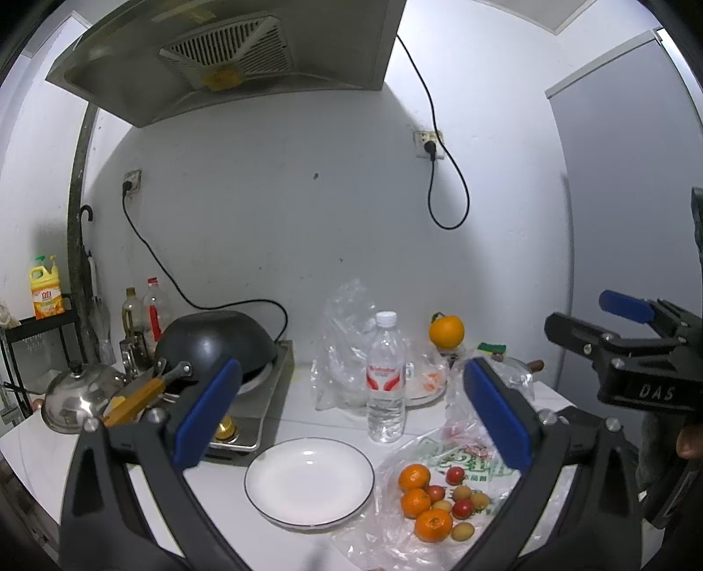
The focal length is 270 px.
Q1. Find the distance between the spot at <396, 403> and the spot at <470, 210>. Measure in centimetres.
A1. 60.1 cm

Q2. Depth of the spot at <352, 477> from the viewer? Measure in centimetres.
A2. 31.4 cm

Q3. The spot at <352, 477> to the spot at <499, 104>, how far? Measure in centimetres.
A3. 111.7 cm

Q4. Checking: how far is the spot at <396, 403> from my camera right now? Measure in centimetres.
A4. 39.8 cm

